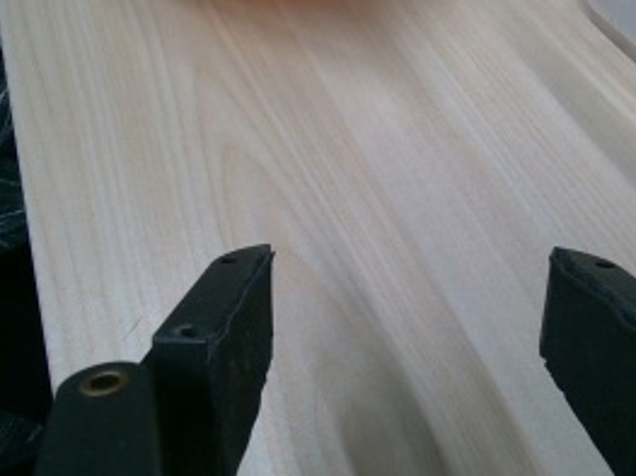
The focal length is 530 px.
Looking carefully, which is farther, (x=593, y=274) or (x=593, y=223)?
(x=593, y=223)

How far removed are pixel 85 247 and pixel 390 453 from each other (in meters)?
0.113

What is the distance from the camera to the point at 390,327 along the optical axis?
14.1cm

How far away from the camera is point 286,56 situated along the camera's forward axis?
195 millimetres

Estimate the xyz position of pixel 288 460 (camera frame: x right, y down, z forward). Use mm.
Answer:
(-7, 56, 131)

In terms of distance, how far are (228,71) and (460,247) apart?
109mm

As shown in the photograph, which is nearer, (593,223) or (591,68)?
(593,223)

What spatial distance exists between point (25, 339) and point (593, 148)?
222mm

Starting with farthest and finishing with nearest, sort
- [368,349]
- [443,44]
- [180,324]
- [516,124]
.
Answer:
[443,44], [516,124], [368,349], [180,324]

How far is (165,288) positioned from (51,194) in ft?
0.193

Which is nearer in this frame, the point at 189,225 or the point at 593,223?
the point at 593,223

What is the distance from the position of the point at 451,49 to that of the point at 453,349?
0.107 m

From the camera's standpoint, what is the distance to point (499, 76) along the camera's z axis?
17.4 cm

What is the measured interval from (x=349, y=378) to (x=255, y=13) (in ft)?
0.485

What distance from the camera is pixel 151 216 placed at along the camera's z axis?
172 mm

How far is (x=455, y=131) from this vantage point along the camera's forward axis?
0.166 meters

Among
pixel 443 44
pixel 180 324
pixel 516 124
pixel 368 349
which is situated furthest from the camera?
pixel 443 44

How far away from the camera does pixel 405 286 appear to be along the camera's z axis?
0.146 meters

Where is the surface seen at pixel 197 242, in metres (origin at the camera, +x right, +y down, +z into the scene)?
(-0.037, 0.002, 0.165)

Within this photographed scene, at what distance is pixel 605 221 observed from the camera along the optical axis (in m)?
0.144

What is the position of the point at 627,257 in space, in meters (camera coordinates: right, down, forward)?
(0.085, 0.005, 0.138)

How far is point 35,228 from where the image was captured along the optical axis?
0.178 m

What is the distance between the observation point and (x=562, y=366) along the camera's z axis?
0.300 feet
